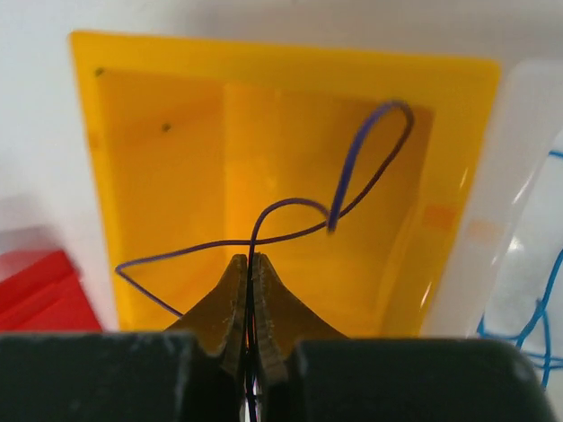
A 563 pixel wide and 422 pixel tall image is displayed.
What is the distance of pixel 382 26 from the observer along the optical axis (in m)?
0.152

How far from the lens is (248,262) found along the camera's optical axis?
0.431 feet

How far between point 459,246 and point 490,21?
89mm

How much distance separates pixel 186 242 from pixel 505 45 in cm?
15.4

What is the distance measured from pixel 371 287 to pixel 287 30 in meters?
0.129

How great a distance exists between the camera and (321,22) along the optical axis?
0.160m

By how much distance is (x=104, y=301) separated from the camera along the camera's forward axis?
31.8 centimetres

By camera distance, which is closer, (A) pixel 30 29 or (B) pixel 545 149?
(B) pixel 545 149

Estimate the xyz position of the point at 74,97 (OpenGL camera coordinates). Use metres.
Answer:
(-0.131, 0.072, -0.236)

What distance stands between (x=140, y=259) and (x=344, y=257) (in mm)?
100

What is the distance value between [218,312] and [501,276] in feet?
0.457

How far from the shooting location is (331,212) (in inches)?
7.57

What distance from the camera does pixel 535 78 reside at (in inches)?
5.51

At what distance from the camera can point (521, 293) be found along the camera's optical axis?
174 mm

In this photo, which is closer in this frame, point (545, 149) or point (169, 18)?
point (545, 149)

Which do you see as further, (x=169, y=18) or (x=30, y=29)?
(x=30, y=29)

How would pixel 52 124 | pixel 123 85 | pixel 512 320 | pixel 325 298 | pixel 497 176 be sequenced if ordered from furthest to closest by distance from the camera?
1. pixel 52 124
2. pixel 325 298
3. pixel 512 320
4. pixel 497 176
5. pixel 123 85

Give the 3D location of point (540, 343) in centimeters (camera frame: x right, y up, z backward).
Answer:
(11.4, -5.9, -18.0)

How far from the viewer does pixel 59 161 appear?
26.7 cm

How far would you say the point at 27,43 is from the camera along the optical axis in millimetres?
233

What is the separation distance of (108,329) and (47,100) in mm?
199

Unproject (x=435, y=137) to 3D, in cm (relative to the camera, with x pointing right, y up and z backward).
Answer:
(3.5, 1.7, -9.1)

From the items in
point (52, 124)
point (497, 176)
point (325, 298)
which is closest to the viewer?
point (497, 176)
